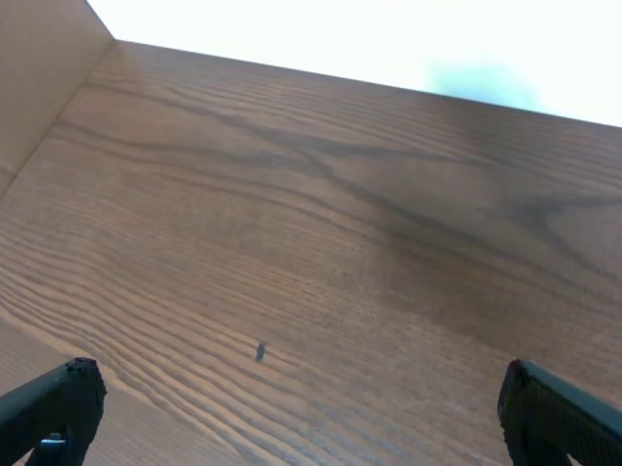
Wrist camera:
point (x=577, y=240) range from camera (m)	0.324
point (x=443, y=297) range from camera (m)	0.325
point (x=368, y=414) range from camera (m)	0.301
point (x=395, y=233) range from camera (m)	0.354
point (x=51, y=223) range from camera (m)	0.430
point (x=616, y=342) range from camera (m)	0.291
